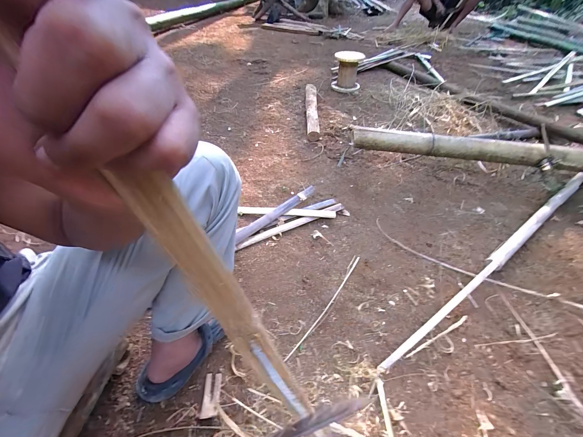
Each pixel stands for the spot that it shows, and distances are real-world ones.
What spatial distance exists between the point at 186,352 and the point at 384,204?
0.81 m

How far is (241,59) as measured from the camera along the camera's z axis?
2.15 metres

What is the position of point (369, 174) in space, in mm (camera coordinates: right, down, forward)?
(344, -194, 1098)

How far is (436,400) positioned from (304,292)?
356 millimetres

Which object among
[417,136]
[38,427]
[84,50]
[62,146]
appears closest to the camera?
[84,50]

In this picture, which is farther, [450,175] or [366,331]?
[450,175]

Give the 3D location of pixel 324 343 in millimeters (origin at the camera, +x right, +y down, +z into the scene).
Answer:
(79, 298, 597)

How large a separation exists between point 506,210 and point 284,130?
3.393 feet

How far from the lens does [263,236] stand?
813mm

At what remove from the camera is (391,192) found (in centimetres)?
102.7

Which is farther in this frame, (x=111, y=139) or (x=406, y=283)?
(x=406, y=283)

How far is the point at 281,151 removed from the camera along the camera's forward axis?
119.9 cm

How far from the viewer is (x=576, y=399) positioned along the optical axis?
487 millimetres

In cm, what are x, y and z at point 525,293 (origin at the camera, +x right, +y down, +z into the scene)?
(63.8, 20.5, 68.2)

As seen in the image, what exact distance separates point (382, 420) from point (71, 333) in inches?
21.43

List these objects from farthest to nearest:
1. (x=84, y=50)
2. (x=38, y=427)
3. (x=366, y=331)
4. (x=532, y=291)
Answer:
(x=532, y=291) > (x=366, y=331) > (x=38, y=427) > (x=84, y=50)

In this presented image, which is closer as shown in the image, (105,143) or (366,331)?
(105,143)

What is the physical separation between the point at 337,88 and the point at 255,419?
182.7 cm

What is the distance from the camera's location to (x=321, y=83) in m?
1.84

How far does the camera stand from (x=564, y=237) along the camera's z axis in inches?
32.86

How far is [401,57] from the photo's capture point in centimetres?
207.7

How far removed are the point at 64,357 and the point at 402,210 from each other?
96.3 centimetres

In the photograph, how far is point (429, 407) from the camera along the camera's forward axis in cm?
50.6
